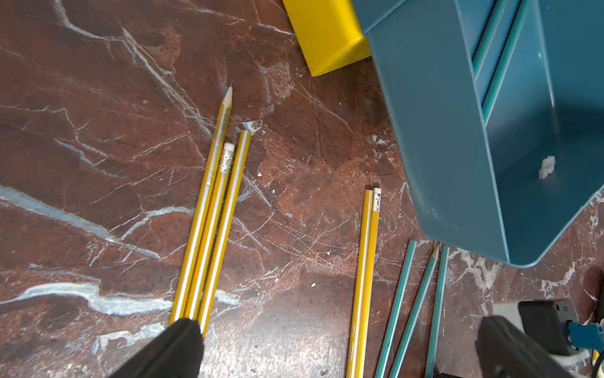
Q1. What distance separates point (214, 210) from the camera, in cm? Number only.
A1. 20.4

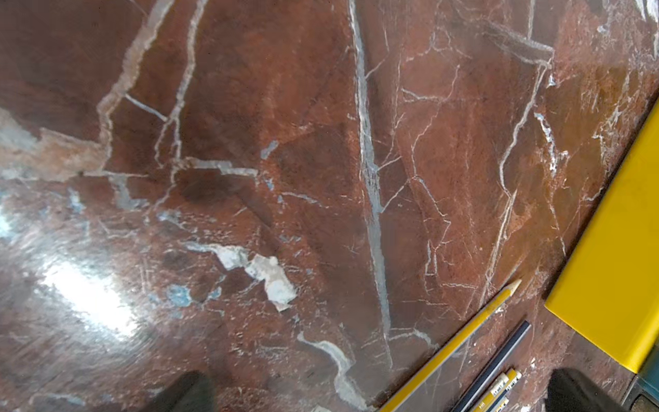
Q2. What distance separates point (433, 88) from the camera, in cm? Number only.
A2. 16.0

